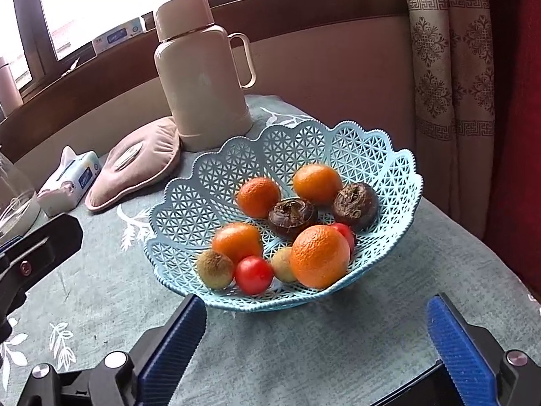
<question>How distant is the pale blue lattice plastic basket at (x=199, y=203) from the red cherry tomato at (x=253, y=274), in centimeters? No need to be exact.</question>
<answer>Approx. 12 centimeters.</answer>
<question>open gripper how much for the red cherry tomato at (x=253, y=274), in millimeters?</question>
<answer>Approx. 26 millimeters.</answer>
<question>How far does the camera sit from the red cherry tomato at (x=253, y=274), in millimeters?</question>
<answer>Approx. 196 millimeters.</answer>
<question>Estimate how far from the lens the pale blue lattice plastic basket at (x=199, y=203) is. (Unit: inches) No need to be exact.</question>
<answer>Approx. 11 inches.</answer>
